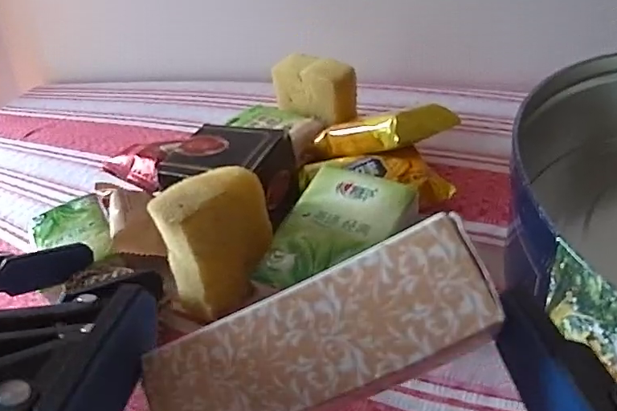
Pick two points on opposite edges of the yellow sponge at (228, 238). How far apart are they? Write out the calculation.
True span ≈ 5.1 cm
Edges: (168, 260), (270, 224)
Span in the image = √((270 - 168)² + (260 - 224)²) = 108 px
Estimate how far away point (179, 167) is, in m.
0.260
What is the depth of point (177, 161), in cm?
26.5
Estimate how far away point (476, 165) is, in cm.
30.8
